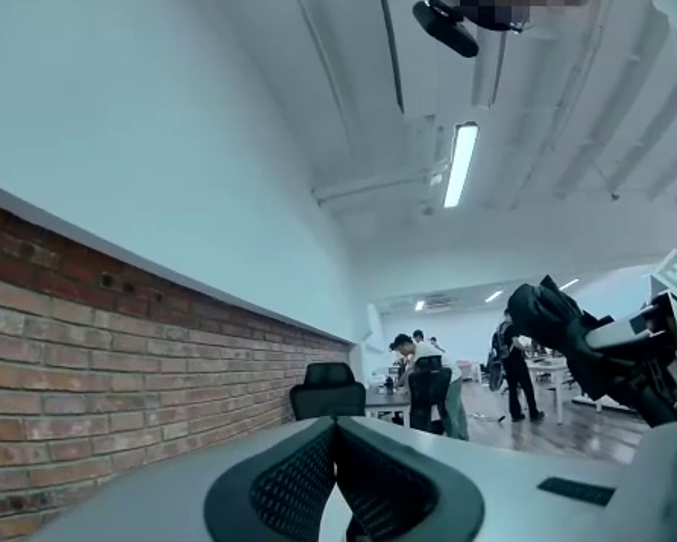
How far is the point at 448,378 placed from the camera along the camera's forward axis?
6.660 feet

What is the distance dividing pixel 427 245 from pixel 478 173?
4.364 feet

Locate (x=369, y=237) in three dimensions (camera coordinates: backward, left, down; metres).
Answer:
(-3.747, -0.505, -0.549)

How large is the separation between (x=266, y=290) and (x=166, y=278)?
0.518m

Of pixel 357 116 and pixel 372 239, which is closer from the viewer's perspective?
pixel 357 116

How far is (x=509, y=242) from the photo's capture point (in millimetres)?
3406

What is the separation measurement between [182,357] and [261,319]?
0.580m

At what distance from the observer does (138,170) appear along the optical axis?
1.712 ft

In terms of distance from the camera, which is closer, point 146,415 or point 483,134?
point 146,415

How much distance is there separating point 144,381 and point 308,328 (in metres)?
1.268

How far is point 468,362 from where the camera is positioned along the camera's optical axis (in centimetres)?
478.9

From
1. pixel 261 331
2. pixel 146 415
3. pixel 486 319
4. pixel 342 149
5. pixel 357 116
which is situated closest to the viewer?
pixel 146 415

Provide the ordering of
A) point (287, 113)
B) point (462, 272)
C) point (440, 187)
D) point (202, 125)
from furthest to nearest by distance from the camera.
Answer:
1. point (462, 272)
2. point (440, 187)
3. point (287, 113)
4. point (202, 125)

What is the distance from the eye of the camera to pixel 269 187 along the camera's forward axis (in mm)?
1356

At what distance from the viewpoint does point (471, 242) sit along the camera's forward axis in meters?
3.541

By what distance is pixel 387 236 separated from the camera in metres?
3.854

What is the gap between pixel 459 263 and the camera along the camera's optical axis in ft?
11.469

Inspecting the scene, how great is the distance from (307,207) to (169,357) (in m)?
1.650

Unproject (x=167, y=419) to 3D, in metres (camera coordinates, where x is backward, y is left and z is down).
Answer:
(-0.544, 0.567, 0.473)

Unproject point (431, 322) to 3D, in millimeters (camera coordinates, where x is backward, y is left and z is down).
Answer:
(-5299, -2294, 1218)

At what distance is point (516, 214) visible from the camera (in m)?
3.491

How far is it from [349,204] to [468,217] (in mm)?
2174

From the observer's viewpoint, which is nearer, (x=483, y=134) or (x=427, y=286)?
(x=483, y=134)
